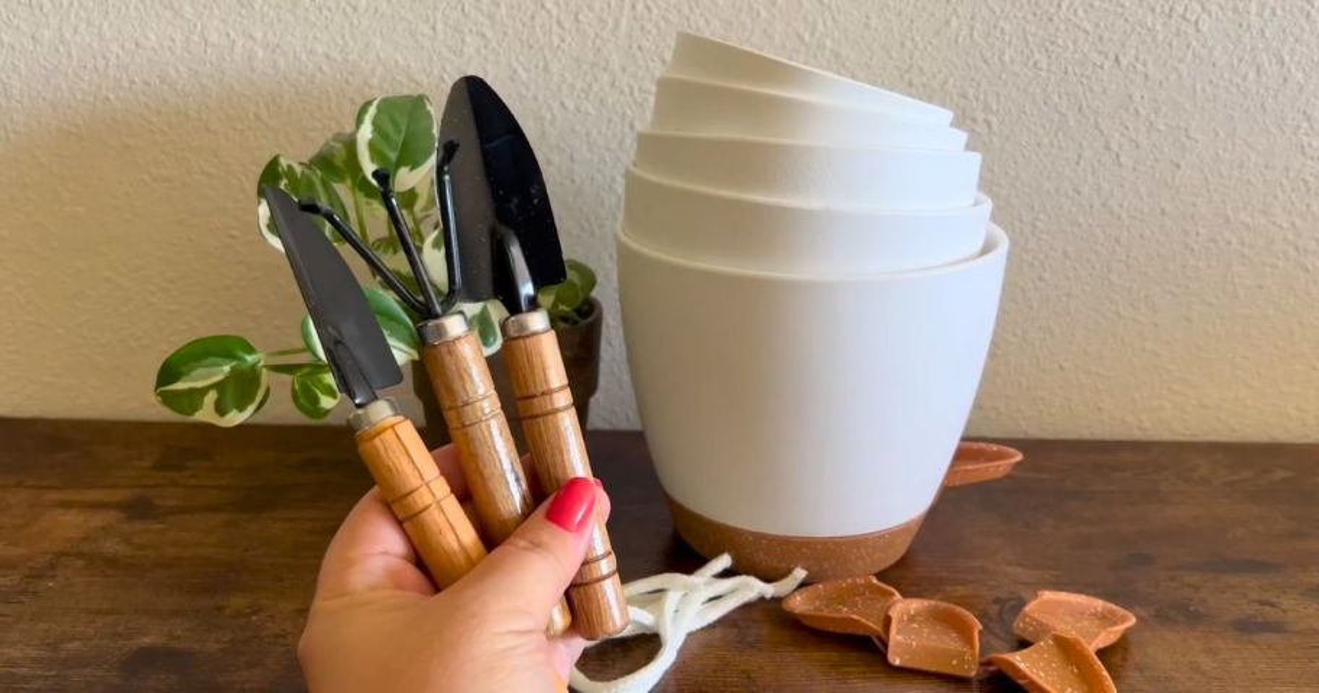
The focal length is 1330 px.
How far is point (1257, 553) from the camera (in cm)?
64.7
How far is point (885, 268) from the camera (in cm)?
53.6
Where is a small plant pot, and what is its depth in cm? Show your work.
Pixel: (574, 363)
Endpoints: (424, 421), (599, 350)
Apparent size = sqrt((599 - 424)^2 + (421 - 350)^2) = 189 px
Real size: about 9.4 cm
Depth = focal length * real size / apparent size = 1330 * 9.4 / 189 = 66.1 cm
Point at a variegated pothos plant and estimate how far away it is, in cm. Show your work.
Pixel: (355, 200)
Endpoints: (190, 417), (433, 187)
Apparent size = sqrt((433 - 190)^2 + (417 - 187)^2) = 335 px
Real size: about 15.3 cm
Depth = focal length * real size / apparent size = 1330 * 15.3 / 335 = 60.7 cm
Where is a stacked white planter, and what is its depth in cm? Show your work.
Pixel: (804, 307)
Endpoints: (778, 60), (822, 576)
Apparent size = sqrt((822 - 778)^2 + (576 - 60)^2) = 518 px
Real size: about 21.5 cm
Depth = focal length * real size / apparent size = 1330 * 21.5 / 518 = 55.2 cm
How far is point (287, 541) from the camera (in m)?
0.65
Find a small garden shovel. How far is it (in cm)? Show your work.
Pixel: (528, 329)
Endpoints: (472, 77), (606, 632)
Apparent size = sqrt((606 - 472)^2 + (632 - 77)^2) = 571 px
Real size: about 21.5 cm
Depth = focal length * real size / apparent size = 1330 * 21.5 / 571 = 50.1 cm
